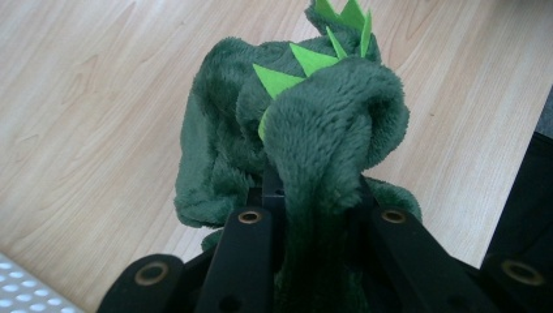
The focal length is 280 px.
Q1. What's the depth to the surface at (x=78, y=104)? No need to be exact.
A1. 282 millimetres

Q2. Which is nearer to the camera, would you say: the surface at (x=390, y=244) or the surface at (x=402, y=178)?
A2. The surface at (x=390, y=244)

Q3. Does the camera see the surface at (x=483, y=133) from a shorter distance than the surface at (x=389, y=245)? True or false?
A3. False

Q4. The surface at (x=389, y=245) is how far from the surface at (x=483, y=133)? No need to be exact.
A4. 247 millimetres

